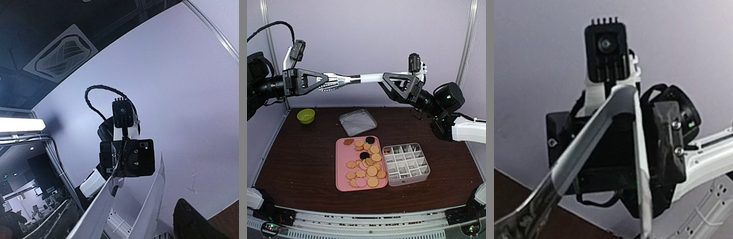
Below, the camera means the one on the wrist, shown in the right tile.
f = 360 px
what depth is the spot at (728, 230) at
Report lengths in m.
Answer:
0.870 metres
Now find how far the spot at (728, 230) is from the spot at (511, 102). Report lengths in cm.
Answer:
65.2 centimetres
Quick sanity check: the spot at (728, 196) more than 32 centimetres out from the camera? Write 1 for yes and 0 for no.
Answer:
1
